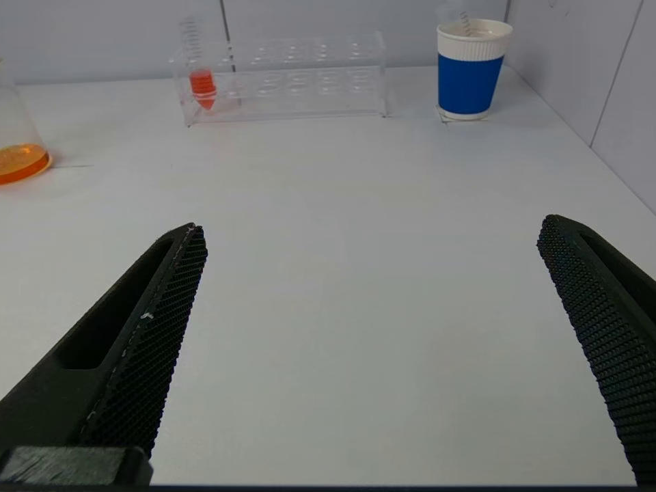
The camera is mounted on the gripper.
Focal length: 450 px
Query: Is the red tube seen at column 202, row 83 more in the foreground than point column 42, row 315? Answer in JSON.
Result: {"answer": false}
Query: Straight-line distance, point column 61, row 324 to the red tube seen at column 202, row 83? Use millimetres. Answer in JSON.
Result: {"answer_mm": 321}
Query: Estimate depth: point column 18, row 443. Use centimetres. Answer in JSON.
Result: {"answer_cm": 6.6}
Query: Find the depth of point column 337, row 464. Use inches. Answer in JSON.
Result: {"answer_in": 8.4}
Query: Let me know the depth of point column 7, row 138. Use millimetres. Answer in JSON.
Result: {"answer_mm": 428}
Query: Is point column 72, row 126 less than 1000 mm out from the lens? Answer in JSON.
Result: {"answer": true}
